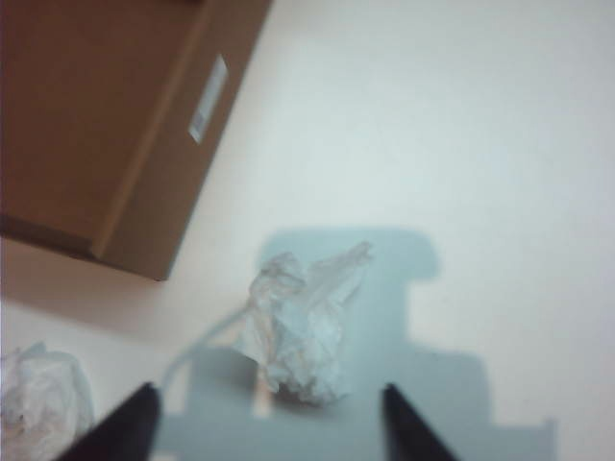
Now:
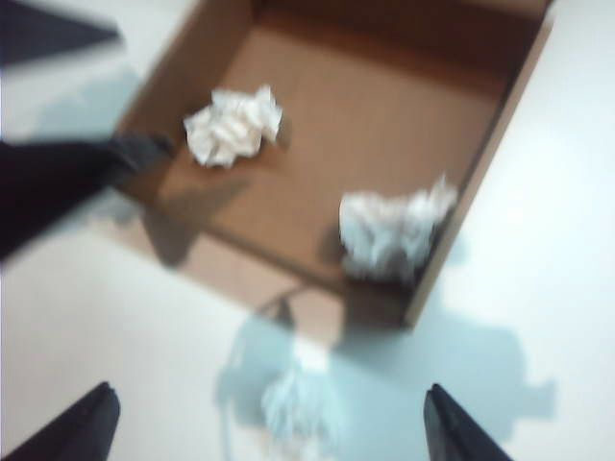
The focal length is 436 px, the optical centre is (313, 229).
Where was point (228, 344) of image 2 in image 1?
out of view
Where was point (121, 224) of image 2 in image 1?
out of view
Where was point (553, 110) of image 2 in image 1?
[305, 18]
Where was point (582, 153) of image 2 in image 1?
[338, 57]
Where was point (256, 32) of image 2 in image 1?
out of view
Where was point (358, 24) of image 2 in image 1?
out of view
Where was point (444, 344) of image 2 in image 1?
[206, 290]
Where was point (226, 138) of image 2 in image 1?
out of view
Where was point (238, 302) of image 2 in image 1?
out of view
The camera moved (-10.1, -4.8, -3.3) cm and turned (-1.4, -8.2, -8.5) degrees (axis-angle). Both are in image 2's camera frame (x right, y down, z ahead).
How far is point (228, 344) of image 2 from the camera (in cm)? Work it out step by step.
Same point in image 1: out of view, so can't triangulate
Estimated depth ~ 27.9 cm
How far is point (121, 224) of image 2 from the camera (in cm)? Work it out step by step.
Same point in image 1: out of view, so can't triangulate
Estimated depth ~ 31.6 cm
